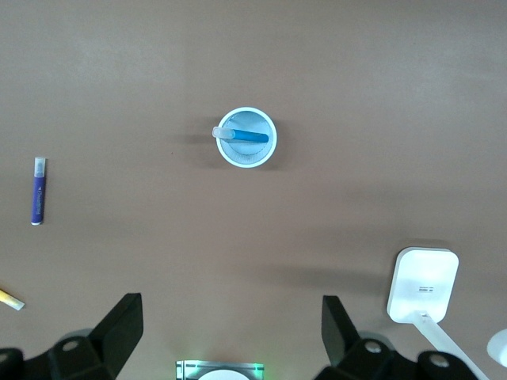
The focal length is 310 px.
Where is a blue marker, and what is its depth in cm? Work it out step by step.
Pixel: (40, 174)
Endpoints: (37, 224), (41, 157)
Span in pixels = sqrt((41 - 37)^2 + (224 - 157)^2) = 67 px
Real span: about 13.1 cm
Depth = focal length * real span / span in pixels = 310 * 13.1 / 67 = 60.6 cm
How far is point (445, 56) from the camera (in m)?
0.520
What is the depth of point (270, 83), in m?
0.529
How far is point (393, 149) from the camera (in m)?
0.560
